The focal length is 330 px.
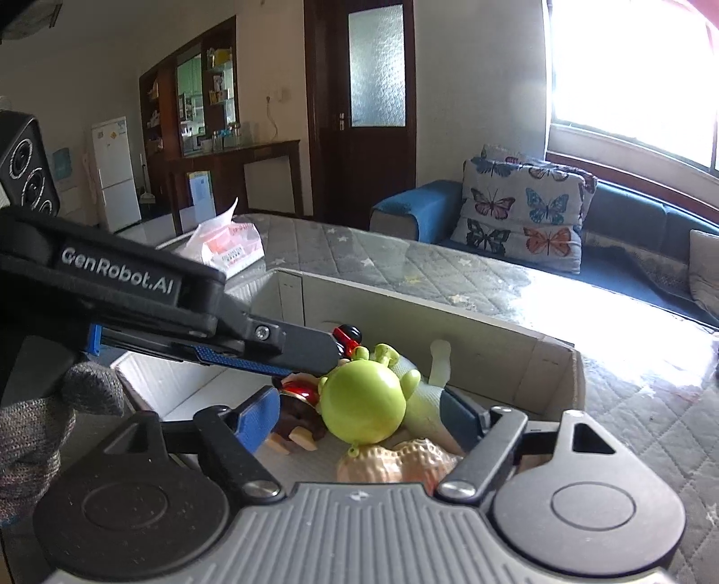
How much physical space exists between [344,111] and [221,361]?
8.491ft

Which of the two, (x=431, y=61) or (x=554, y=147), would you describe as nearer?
(x=431, y=61)

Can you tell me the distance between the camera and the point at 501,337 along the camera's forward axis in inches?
8.95

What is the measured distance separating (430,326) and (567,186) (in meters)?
1.407

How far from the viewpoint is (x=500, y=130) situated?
153.1 centimetres

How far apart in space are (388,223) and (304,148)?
1447 mm

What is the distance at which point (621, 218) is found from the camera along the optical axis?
123.4cm

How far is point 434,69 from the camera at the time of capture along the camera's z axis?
153.2 cm

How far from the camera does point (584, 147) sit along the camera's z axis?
1.654 metres

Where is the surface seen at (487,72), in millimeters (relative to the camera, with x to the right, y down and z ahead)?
(710, -1320, 1395)

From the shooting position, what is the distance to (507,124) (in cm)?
149.2

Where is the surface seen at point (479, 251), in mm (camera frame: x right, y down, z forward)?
(521, -259, 1368)

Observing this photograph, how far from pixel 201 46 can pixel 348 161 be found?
218.9 cm

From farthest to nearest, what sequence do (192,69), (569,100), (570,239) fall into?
1. (192,69)
2. (569,100)
3. (570,239)

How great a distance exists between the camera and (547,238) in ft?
4.114

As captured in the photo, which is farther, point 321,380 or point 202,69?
point 202,69

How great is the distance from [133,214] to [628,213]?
4.723 meters

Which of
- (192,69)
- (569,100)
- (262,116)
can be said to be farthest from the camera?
(192,69)

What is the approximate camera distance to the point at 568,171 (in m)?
1.245

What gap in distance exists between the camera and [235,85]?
2.303 metres

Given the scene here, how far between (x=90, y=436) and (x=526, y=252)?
4.863 ft

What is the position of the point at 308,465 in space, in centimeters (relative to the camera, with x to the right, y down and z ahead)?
(-3.3, 10.3, 20.5)

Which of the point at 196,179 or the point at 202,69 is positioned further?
the point at 196,179
